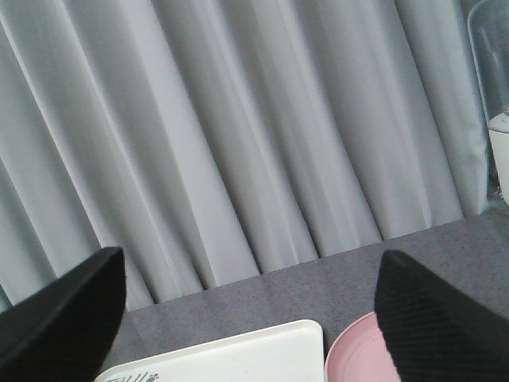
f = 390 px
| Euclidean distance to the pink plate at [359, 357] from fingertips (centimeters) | 43 |
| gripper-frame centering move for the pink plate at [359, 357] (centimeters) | right 13 / down 30 |
